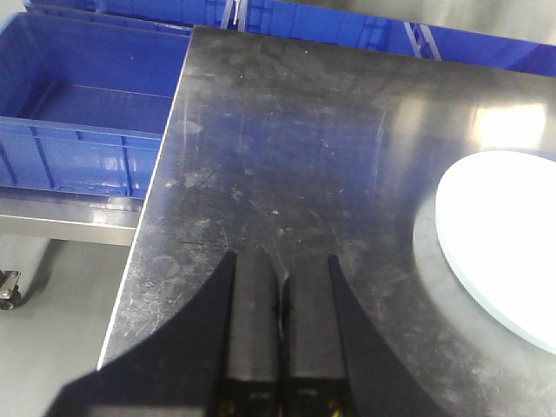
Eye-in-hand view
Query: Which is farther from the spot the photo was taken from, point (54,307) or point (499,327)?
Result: point (54,307)
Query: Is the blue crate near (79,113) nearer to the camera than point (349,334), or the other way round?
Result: point (349,334)
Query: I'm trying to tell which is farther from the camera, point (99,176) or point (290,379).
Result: point (99,176)
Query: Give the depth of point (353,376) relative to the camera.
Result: 7.1 centimetres
